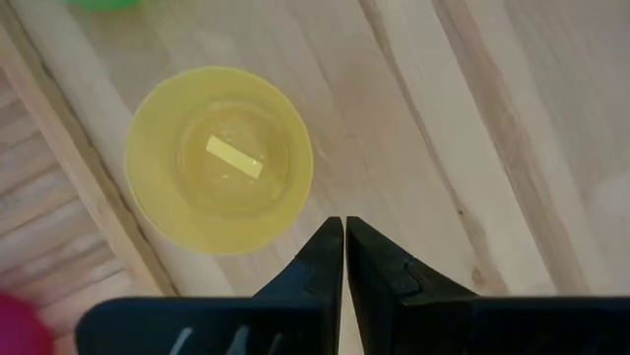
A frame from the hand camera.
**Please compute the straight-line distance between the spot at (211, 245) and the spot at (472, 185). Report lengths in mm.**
201

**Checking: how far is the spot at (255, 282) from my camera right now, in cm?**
25.6

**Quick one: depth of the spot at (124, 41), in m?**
0.230

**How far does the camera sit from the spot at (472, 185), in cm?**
24.9

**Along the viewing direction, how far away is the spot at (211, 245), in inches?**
8.4

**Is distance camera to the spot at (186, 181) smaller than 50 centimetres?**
yes

